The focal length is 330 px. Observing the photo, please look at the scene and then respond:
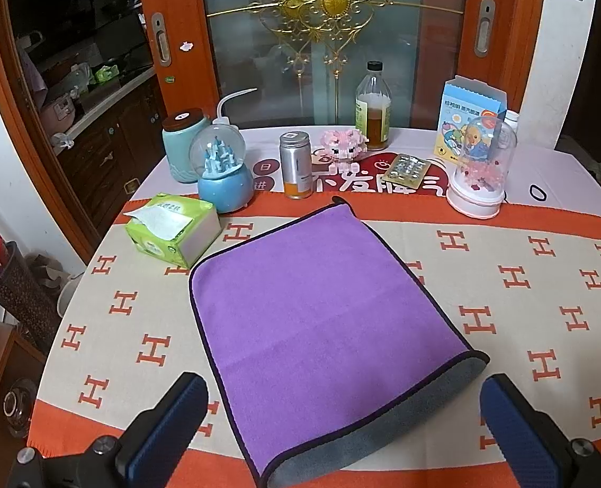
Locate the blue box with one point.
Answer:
(469, 118)

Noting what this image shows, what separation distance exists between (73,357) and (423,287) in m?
0.535

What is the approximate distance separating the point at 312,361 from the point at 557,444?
1.055 ft

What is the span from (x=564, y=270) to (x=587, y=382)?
20.4 centimetres

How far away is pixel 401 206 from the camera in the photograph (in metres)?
0.546

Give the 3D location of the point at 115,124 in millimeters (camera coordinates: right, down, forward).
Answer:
(-995, -657, 1459)

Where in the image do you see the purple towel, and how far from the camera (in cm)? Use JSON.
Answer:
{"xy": [321, 317], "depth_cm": 40.1}

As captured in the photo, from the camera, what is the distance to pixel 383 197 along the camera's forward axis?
0.565 meters

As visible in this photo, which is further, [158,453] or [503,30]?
[503,30]

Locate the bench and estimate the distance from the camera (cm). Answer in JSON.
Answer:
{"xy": [554, 254], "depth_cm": 43.8}

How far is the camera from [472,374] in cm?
30.9

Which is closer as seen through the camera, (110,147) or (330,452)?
(330,452)

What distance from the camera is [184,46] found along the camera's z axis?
68.2cm

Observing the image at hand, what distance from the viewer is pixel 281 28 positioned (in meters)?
0.669

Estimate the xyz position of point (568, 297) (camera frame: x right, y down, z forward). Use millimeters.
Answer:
(413, 70, 376)

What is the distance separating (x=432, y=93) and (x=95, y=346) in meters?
0.915

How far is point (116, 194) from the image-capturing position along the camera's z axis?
1.508 m

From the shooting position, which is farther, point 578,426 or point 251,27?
point 251,27

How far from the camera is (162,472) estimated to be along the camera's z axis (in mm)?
74

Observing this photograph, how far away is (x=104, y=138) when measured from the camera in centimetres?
137.8
